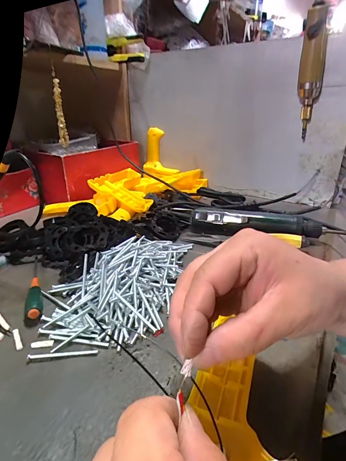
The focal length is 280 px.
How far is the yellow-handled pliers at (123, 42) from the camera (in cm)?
68.6
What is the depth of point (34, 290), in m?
0.337
